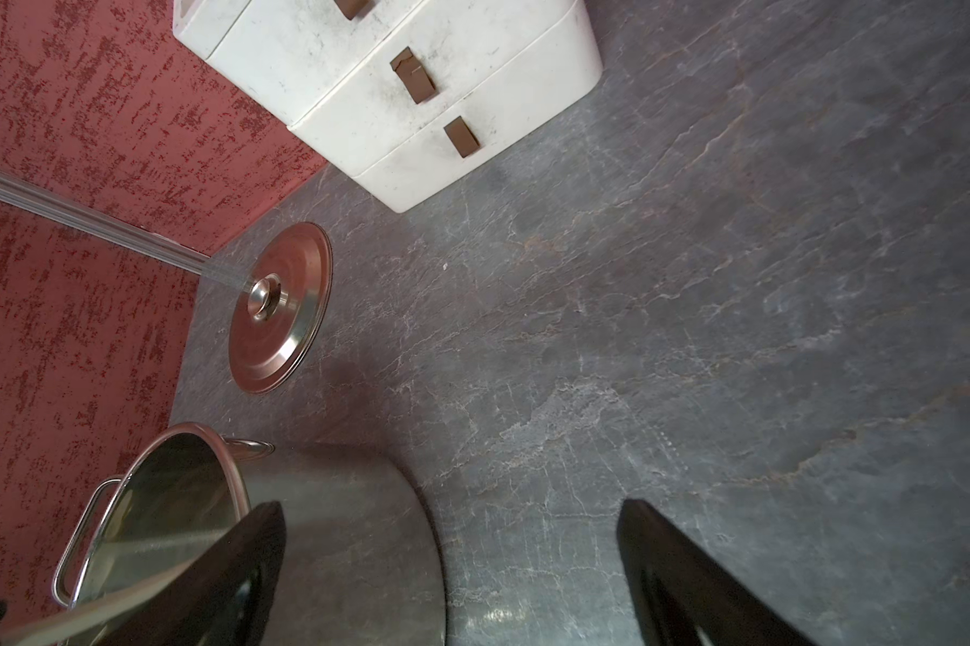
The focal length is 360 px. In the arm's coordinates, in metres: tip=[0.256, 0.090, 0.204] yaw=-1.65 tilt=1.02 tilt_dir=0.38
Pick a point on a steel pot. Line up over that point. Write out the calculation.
Steel pot: pixel (360, 589)
Where the gripper would land: (620, 499)
Error right in the image ~ -0.136 m
Error up in the image ~ -0.048 m
Image right, in the arm's axes = (cos(yaw), sin(yaw)) = (cos(-1.65), sin(-1.65)) = (-0.079, -0.997)
Image up, in the arm's axes = (-sin(yaw), cos(yaw)) = (0.997, -0.079)
Move = error right * image right + error up * image up = -0.136 * (-0.079, -0.997) + (-0.048) * (0.997, -0.079) = (-0.037, 0.139) m
New position = tip + move = (0.256, 0.090) + (-0.037, 0.139) = (0.219, 0.229) m
Distance to move = sqrt((-0.037)**2 + 0.139**2) = 0.144 m
Lined up to begin with (within 0.02 m)? 0.144 >= 0.02, so no
